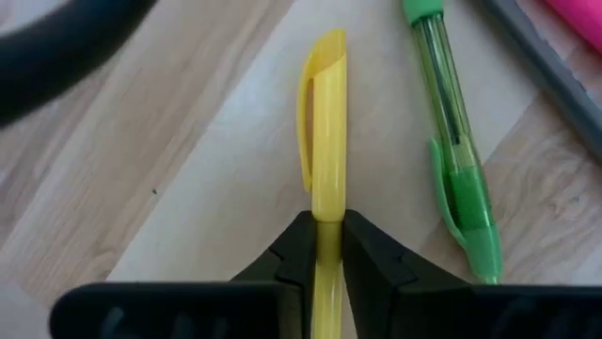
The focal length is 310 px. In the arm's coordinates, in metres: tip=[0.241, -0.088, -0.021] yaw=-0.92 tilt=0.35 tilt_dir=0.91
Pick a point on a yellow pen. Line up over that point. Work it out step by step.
Yellow pen: at (324, 123)
Going straight down, the gripper lands at: (331, 225)
Error right in the picture ≈ -0.002 m
Error up in the picture ≈ 0.034 m
Picture right, in the arm's axes = (cos(yaw), sin(yaw)) = (cos(-0.92), sin(-0.92)) = (0.606, -0.796)
Picture up, in the arm's axes = (-sin(yaw), cos(yaw)) = (0.796, 0.606)
Move = error right * picture right + error up * picture up = -0.002 * (0.606, -0.796) + 0.034 * (0.796, 0.606) = (0.026, 0.022) m
Target = tip + move = (0.241, -0.088) + (0.026, 0.022) = (0.267, -0.066) m
Distance to move = sqrt(0.026^2 + 0.022^2) = 0.034 m
Lined up already (within 0.02 m)? 0.034 >= 0.02, so no
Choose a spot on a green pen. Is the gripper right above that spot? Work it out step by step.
Green pen: at (451, 160)
Going straight down, the gripper lands at: (331, 225)
Error right in the picture ≈ 0.038 m
Error up in the picture ≈ 0.023 m
Picture right, in the arm's axes = (cos(yaw), sin(yaw)) = (cos(-0.92), sin(-0.92)) = (0.606, -0.796)
Picture up, in the arm's axes = (-sin(yaw), cos(yaw)) = (0.796, 0.606)
Move = error right * picture right + error up * picture up = 0.038 * (0.606, -0.796) + 0.023 * (0.796, 0.606) = (0.041, -0.016) m
Target = tip + move = (0.241, -0.088) + (0.041, -0.016) = (0.282, -0.104) m
Distance to move = sqrt(0.041^2 + (-0.016)^2) = 0.044 m
Lined up (within 0.02 m)? 0.044 >= 0.02, so no
